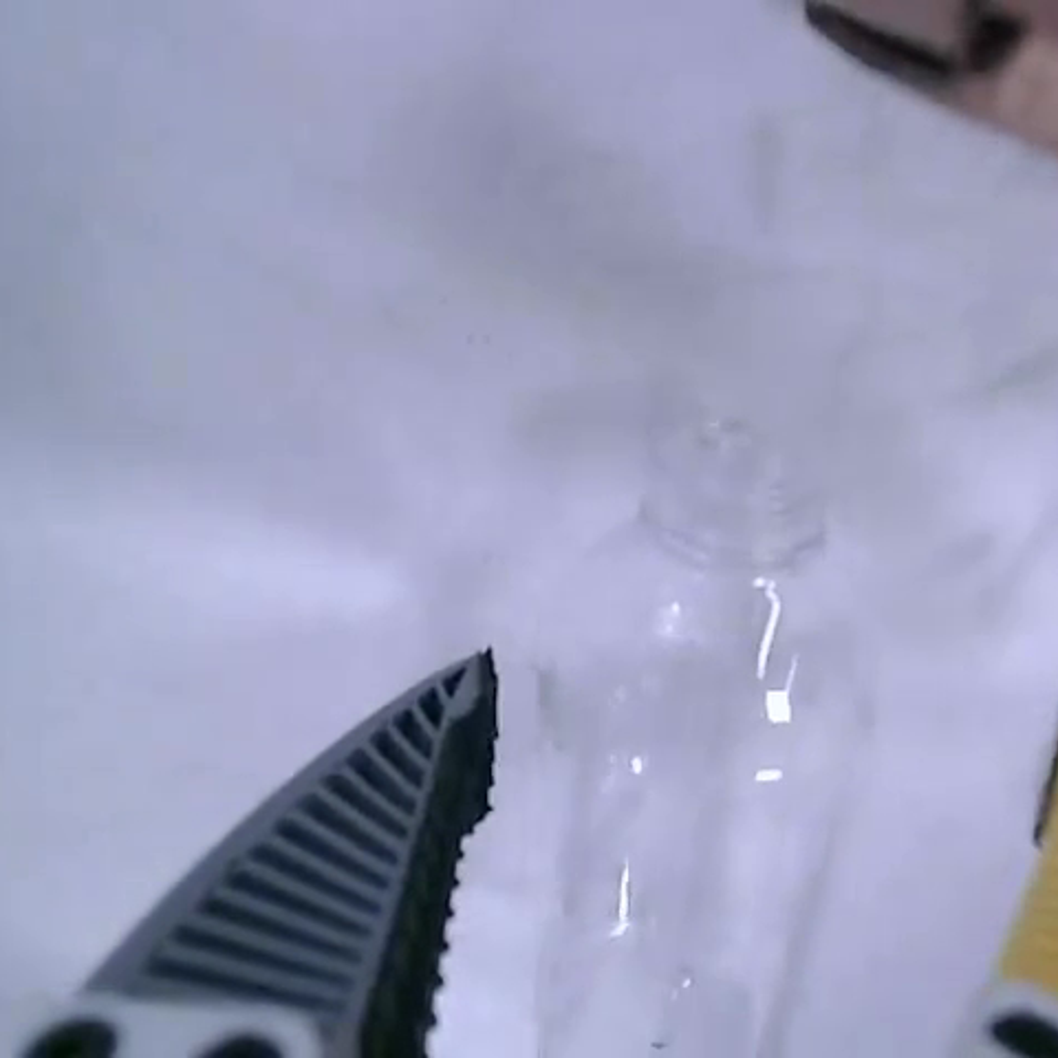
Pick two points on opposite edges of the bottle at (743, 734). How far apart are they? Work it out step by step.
Real span ≈ 4.8 cm
Edges: (549, 733), (864, 735)
Span in pixels = √((864 − 549)² + (735 − 733)²) = 315 px
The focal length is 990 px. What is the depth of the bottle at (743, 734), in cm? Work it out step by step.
Depth = focal length × real span / span in pixels = 990 × 4.8 / 315 = 15.1 cm
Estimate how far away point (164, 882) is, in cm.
17.4
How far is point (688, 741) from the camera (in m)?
0.154
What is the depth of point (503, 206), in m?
0.114
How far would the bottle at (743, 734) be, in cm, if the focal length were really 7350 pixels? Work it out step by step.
Depth = focal length × real span / span in pixels = 7350 × 4.8 / 315 = 112.0 cm
